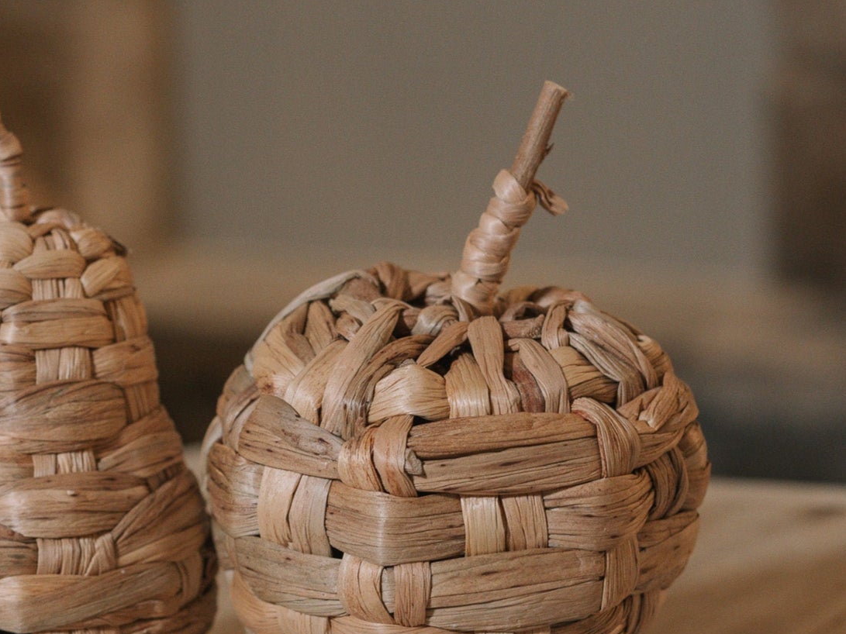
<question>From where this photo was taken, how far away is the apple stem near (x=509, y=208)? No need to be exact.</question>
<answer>56 centimeters</answer>
